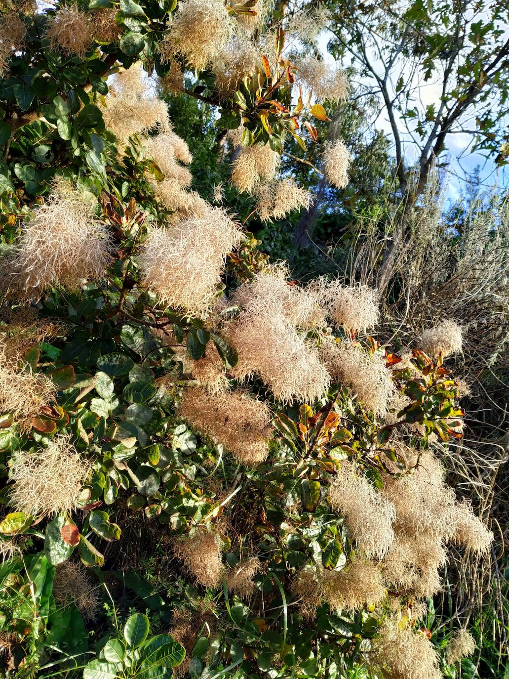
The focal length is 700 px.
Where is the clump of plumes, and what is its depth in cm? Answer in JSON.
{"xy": [278, 337], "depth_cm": 102.5}
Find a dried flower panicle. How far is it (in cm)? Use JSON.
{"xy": [188, 261], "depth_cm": 91.3}
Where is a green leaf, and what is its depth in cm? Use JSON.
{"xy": [56, 542], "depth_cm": 95.0}
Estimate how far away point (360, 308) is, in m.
1.286
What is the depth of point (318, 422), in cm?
123.1
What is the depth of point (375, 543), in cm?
119.7
